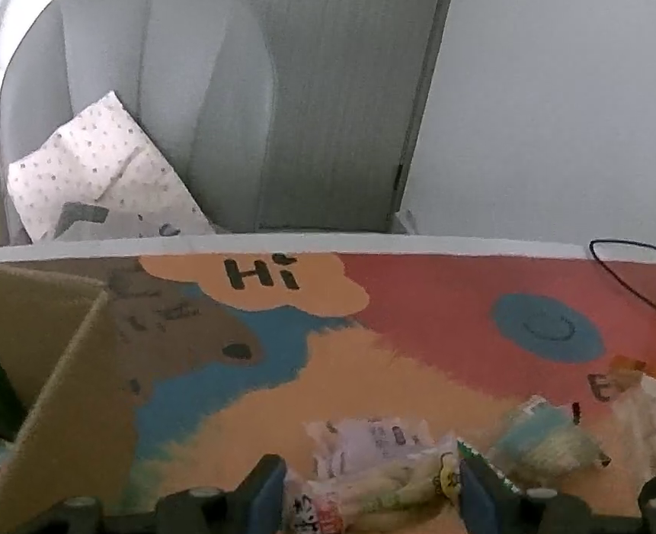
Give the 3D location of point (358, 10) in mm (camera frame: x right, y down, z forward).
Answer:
(86, -853, 1743)

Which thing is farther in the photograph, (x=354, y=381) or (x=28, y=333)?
(x=354, y=381)

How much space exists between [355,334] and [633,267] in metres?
0.364

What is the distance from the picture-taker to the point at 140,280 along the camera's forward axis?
38.9cm

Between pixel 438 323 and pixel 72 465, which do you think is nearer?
pixel 72 465

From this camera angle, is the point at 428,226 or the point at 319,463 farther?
the point at 428,226

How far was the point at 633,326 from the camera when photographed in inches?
17.36

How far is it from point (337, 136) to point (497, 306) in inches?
63.85

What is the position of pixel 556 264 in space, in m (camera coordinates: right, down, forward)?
(0.221, -0.006, 0.521)

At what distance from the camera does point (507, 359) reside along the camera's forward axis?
1.217ft

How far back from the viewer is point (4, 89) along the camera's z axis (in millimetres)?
784

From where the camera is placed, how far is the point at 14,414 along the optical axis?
220mm

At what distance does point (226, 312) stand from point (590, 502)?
0.832 feet

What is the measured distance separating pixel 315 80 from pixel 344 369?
1.661 m

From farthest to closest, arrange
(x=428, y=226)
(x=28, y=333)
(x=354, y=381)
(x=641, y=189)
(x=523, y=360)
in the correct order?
(x=428, y=226) → (x=641, y=189) → (x=523, y=360) → (x=354, y=381) → (x=28, y=333)

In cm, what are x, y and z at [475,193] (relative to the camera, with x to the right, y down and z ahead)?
(43.5, -22.4, 164.0)

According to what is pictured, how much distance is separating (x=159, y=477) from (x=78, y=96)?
81.9 cm

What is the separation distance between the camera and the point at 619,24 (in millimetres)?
1042

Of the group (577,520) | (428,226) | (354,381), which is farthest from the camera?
(428,226)

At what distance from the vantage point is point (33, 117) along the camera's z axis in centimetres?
82.3

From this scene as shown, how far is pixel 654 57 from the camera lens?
95.0 cm

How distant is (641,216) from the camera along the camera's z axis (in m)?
1.011

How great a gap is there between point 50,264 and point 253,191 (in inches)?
21.91
